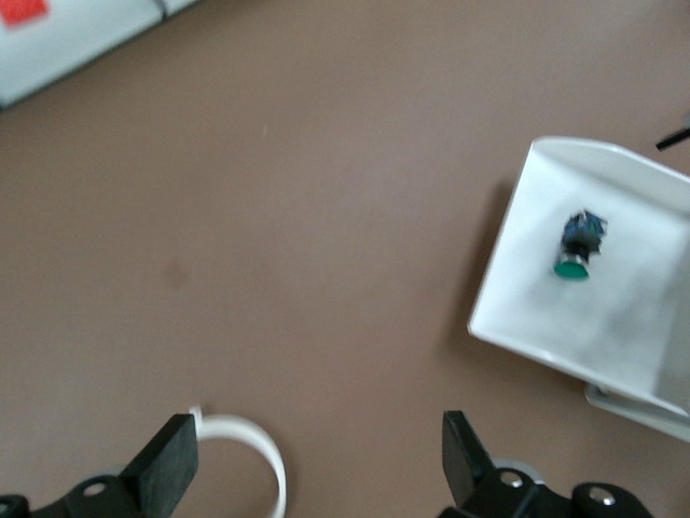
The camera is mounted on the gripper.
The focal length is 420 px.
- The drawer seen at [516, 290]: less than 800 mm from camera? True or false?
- true
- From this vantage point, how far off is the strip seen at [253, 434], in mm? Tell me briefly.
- It's about 497 mm away.
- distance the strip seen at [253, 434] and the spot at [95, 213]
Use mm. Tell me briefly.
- Looks like 331 mm.
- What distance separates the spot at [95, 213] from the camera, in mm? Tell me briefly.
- I'd estimate 508 mm.
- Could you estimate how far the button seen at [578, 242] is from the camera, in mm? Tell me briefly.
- 534 mm.
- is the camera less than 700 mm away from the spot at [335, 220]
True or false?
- true
